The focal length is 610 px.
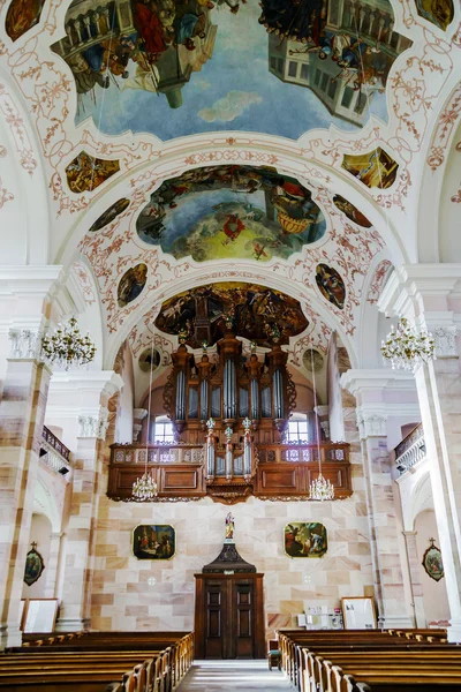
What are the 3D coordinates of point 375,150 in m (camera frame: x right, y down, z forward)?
(2.83, -3.82, 12.02)

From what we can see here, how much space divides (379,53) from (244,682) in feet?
35.9

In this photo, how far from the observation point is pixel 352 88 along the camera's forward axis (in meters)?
11.3

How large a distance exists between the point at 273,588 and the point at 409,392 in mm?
6378

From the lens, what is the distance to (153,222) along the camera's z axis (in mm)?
15594

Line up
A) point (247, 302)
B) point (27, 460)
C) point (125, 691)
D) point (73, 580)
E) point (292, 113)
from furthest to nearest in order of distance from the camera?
point (247, 302)
point (73, 580)
point (292, 113)
point (27, 460)
point (125, 691)

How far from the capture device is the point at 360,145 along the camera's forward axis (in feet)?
40.0

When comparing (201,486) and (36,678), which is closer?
(36,678)

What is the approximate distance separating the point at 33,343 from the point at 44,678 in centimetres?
693

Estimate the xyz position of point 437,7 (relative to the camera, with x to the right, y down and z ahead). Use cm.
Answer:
(315, -515, 936)

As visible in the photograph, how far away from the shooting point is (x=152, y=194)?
14.6m

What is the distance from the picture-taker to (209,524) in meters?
16.9

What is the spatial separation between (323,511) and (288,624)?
9.92 feet

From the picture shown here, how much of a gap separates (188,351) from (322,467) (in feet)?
20.8

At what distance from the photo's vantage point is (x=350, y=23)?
1031 centimetres

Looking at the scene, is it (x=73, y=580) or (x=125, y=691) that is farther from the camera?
(x=73, y=580)

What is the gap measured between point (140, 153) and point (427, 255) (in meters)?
6.17

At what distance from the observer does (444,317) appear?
1116 cm

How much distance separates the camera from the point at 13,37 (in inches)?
372

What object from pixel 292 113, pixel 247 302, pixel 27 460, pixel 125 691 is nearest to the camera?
pixel 125 691

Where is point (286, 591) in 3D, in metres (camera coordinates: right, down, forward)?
(1.47, 6.42, 16.11)

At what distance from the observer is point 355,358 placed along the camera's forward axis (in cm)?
1697

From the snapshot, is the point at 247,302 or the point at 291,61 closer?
the point at 291,61
